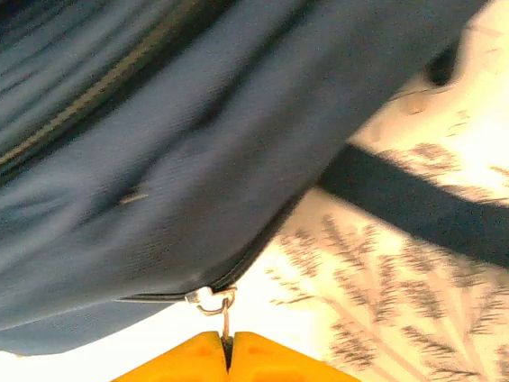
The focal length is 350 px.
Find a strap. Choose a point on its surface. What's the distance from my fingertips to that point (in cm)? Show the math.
Where the fingertips would meet: at (227, 350), depth ≈ 9.3 cm
Strap: at (458, 224), depth ≈ 13.1 cm
Forward = object depth - fingertip depth = 13.1 - 9.3 = 3.8 cm
Right of the fingertips ≈ 8.7 cm
Down from the fingertips ≈ -3.2 cm
Distance = √(forward² + right² + down²) = √(3.8² + 8.7² + (-3.2)²) = 10.0 cm
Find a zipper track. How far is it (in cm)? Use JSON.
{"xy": [165, 31], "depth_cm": 7.6}
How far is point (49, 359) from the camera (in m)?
0.157
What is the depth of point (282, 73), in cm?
8.4
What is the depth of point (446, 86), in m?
0.140
